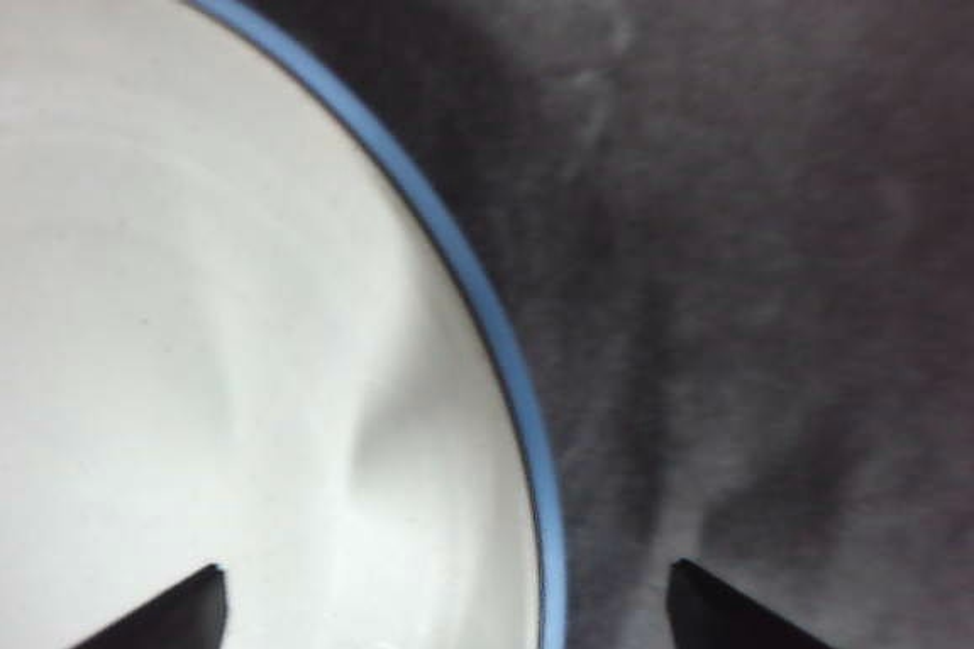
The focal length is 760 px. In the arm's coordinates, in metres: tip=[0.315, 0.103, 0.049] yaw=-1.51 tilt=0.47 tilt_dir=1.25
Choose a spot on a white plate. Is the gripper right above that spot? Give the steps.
White plate: at (144, 305)
Where the gripper would land: (480, 560)
Error right in the image ≈ -0.075 m
Error up in the image ≈ 0.041 m
Image right, in the arm's axes = (cos(yaw), sin(yaw)) = (cos(-1.51), sin(-1.51)) = (0.061, -0.998)
Image up, in the arm's axes = (-sin(yaw), cos(yaw)) = (0.998, 0.061)
Move = error right * image right + error up * image up = -0.075 * (0.061, -0.998) + 0.041 * (0.998, 0.061) = (0.036, 0.077) m
Goal = tip + move = (0.315, 0.103) + (0.036, 0.077) = (0.351, 0.180) m
Length of the move = sqrt(0.036^2 + 0.077^2) = 0.085 m
Lined up (within 0.02 m)? 0.085 >= 0.02, so no
